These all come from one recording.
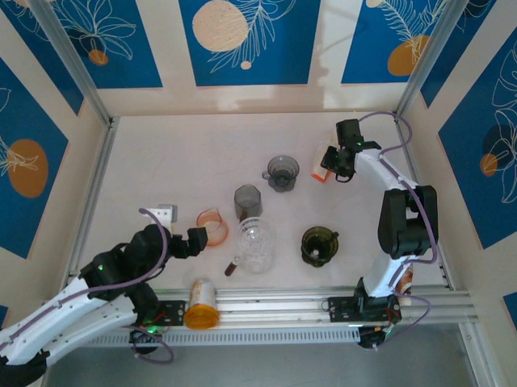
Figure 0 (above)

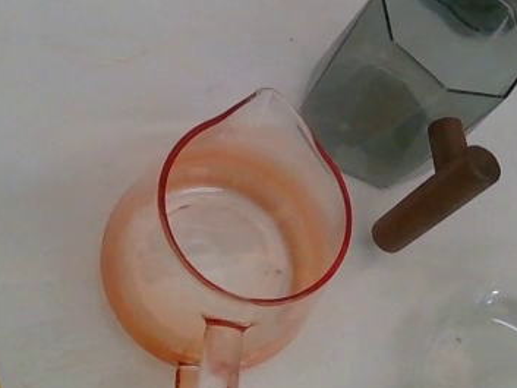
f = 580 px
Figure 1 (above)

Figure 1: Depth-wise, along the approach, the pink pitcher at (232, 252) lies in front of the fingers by 173 mm.
